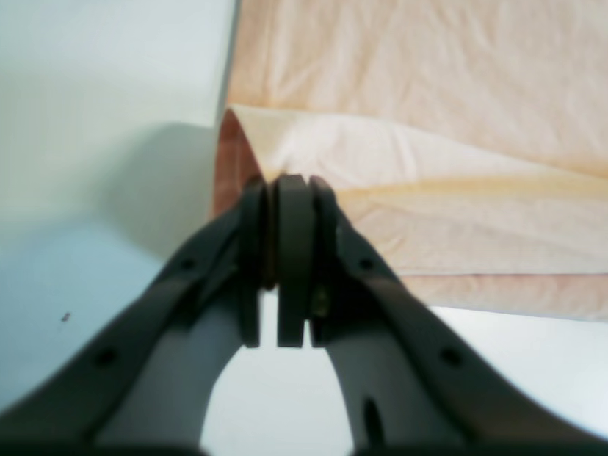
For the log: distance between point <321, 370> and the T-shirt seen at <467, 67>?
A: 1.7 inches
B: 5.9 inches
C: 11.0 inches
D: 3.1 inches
B: 5.9 inches
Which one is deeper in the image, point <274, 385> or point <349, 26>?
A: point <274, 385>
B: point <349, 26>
B: point <349, 26>
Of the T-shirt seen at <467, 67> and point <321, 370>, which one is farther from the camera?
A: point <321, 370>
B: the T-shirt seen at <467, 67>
B: the T-shirt seen at <467, 67>
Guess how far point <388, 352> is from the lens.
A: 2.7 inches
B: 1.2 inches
A: 2.7 inches
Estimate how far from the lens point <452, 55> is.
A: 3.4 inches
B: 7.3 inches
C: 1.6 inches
B: 7.3 inches
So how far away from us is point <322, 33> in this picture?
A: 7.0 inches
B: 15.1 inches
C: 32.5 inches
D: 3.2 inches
A: 7.0 inches
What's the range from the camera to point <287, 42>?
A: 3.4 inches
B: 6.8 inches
B: 6.8 inches
